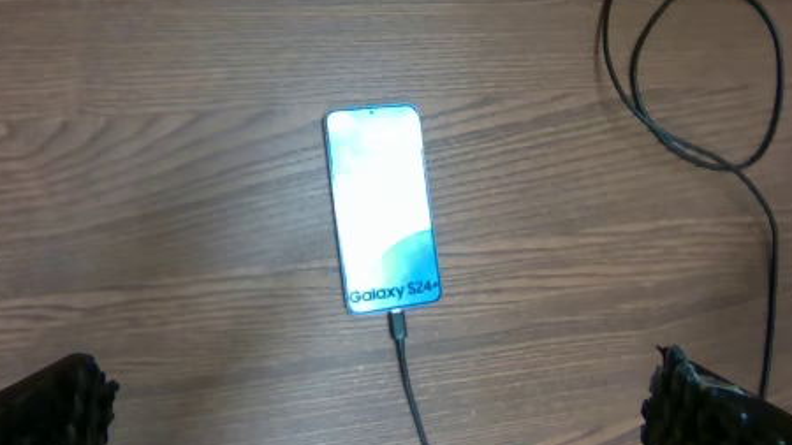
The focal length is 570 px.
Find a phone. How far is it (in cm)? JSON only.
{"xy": [375, 152], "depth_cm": 44.6}
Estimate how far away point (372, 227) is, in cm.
44.0
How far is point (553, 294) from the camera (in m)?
0.476
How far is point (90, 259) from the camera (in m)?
0.400
